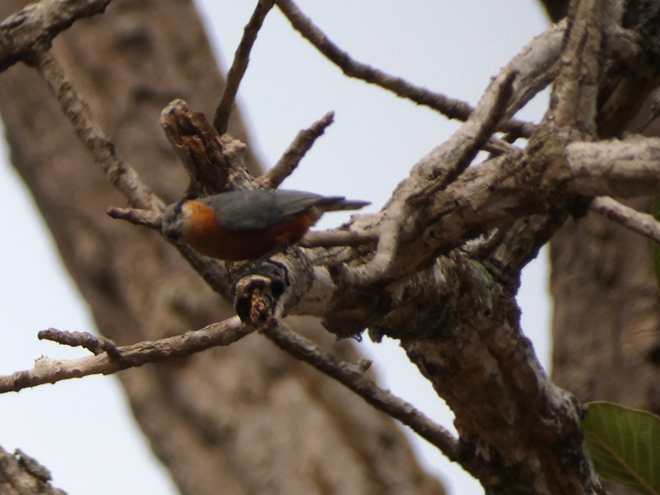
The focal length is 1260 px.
> Grasp planning: width of the nuthatch located at column 247, row 220?
Probably around 4.0 cm.
> Estimate how far from the lens the dead branch located at column 241, row 63 is.
79.7 cm or so.
> How much is the distance from the dead branch located at column 241, row 63 to the thin twig located at column 341, row 55?
About 7.7 cm, straight-line.
